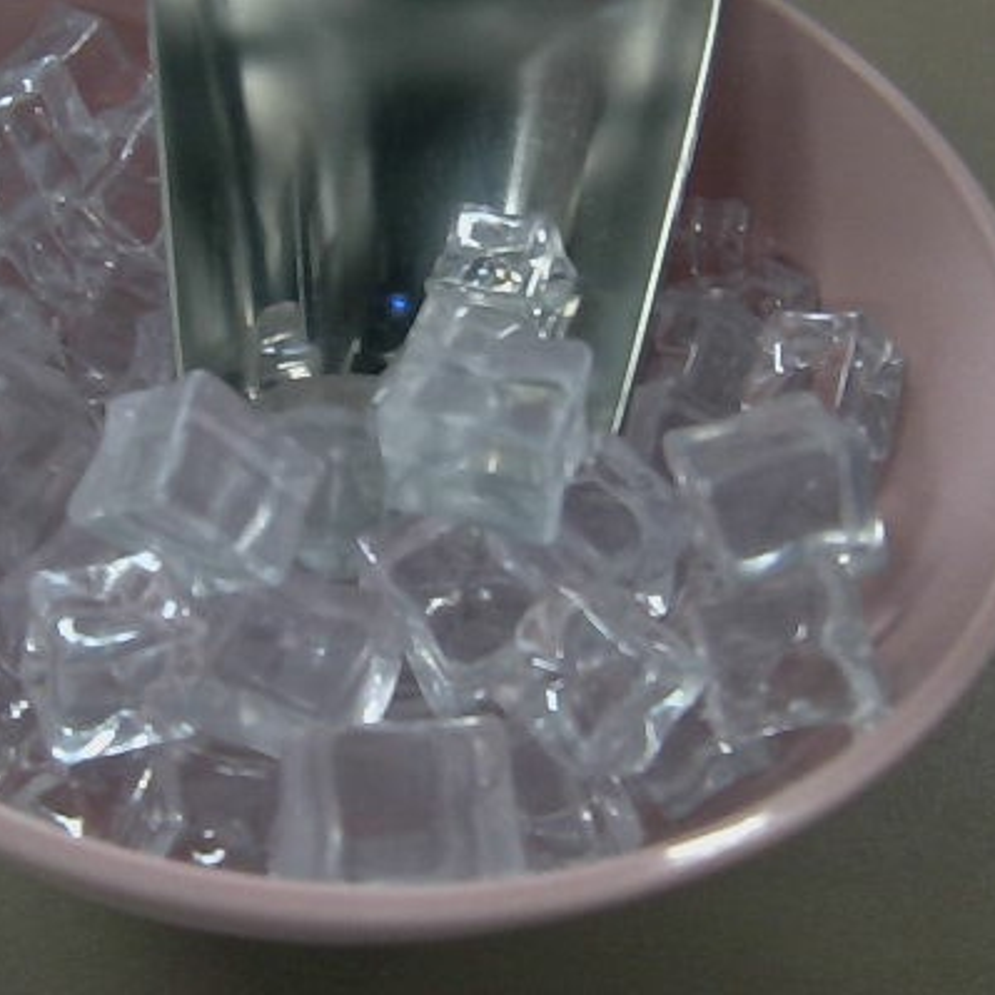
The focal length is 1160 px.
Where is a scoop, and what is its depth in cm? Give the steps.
Pixel: (430, 8)
Edge pixels: (160, 113), (699, 113)
Size in the image = 699 − 160 = 539 px
Physical size ≈ 9.5 cm
Depth = focal length × physical size / size in the image = 1160 × 9.5 / 539 = 20.4 cm
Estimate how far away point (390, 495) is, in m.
0.179
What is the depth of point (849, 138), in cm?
19.8
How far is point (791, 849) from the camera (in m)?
0.214
